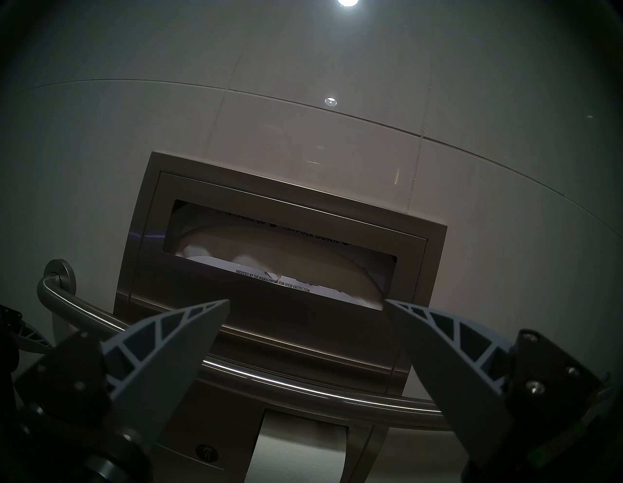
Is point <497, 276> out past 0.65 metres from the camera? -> No
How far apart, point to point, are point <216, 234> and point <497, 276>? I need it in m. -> Approx. 0.431 metres
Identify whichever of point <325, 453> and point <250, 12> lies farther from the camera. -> Point <250, 12>
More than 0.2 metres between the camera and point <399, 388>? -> Yes
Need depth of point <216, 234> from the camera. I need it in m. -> Approx. 0.359 metres
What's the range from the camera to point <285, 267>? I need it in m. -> Approx. 0.353 metres
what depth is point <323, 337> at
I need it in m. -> Approx. 0.311 metres
